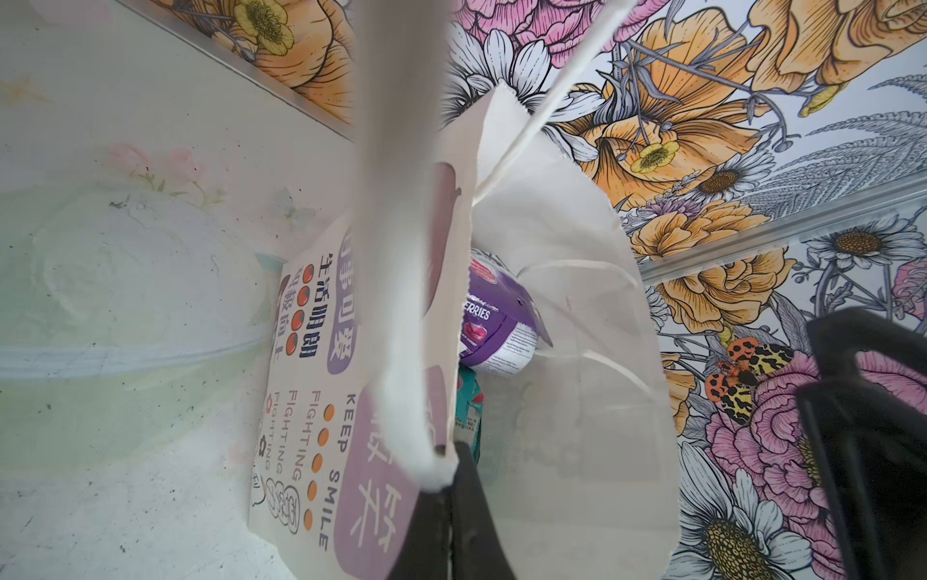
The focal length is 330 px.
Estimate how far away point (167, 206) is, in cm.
27.8
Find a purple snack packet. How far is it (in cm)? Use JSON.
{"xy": [503, 325], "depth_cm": 19.7}
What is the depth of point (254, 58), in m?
0.384
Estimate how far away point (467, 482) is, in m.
0.077
